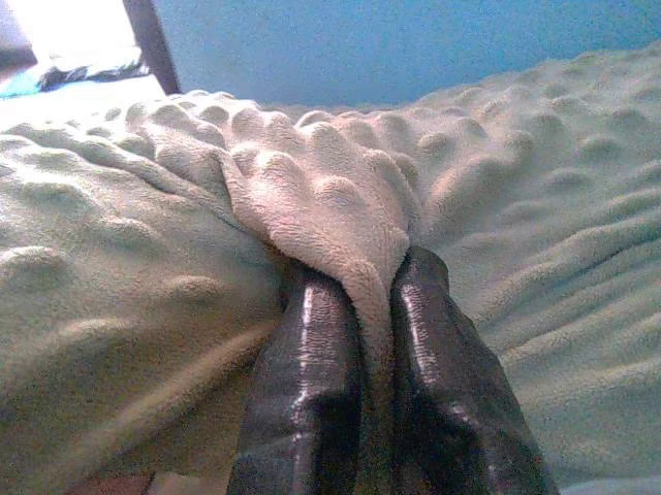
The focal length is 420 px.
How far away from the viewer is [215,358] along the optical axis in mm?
82

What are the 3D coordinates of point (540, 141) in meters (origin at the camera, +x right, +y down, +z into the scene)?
(0.065, -0.034, 0.132)

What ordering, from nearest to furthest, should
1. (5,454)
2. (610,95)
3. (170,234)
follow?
(5,454)
(170,234)
(610,95)

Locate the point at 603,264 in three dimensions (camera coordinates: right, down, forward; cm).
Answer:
(6.8, 0.4, 10.6)

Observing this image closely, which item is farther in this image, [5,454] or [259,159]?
[259,159]

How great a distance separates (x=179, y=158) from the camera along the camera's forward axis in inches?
4.57

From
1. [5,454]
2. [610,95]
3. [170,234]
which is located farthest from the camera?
[610,95]

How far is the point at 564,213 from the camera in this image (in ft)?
0.383

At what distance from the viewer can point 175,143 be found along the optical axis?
121 mm

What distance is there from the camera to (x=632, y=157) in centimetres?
13.1

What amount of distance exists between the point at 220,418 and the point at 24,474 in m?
0.030

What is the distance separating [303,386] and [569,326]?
2.70 inches

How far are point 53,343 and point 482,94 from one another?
19.6 cm

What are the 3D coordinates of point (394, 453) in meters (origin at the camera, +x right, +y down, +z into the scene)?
(0.009, 0.033, 0.066)

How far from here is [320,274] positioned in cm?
8.0

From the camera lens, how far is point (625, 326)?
0.303 feet

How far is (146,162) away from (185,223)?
0.094ft

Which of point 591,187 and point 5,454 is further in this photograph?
point 591,187

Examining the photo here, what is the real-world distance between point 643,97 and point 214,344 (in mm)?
168

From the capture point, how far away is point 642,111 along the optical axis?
14.1cm

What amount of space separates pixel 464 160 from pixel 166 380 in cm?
9.9

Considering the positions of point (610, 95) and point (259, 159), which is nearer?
point (259, 159)

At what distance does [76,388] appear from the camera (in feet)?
0.229
